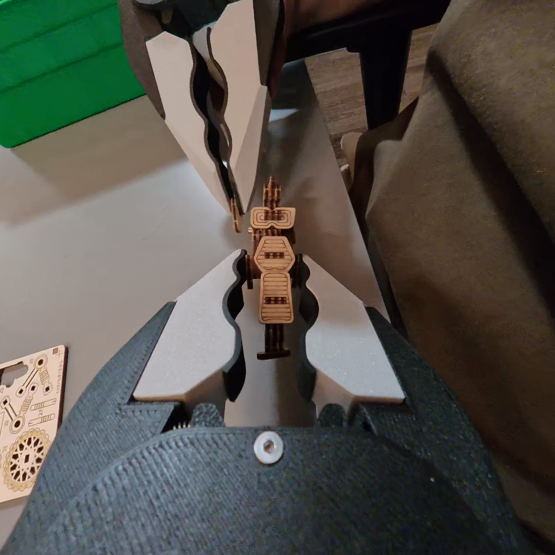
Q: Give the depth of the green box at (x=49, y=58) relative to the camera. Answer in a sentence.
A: The picture puts the green box at (x=49, y=58) at a depth of 244mm.
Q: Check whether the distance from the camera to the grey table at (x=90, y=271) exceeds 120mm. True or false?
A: True.
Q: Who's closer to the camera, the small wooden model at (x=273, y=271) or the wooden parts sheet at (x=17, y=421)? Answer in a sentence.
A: Between the small wooden model at (x=273, y=271) and the wooden parts sheet at (x=17, y=421), the one that comes first in depth is the small wooden model.
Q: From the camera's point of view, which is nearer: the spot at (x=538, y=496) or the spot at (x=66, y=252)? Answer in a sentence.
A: Out of the spot at (x=538, y=496) and the spot at (x=66, y=252), closest to the camera is the spot at (x=538, y=496).
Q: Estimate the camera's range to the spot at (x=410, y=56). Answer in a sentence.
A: The z-distance from the camera to the spot at (x=410, y=56) is 1369mm.
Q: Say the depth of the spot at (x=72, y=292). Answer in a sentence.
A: In this image, the depth of the spot at (x=72, y=292) is roughly 206mm.
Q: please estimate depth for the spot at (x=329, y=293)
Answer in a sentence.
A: The distance between the camera and the spot at (x=329, y=293) comes out to 101mm.
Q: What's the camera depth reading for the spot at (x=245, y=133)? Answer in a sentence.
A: From the viewpoint of this photo, the spot at (x=245, y=133) is 132mm away.
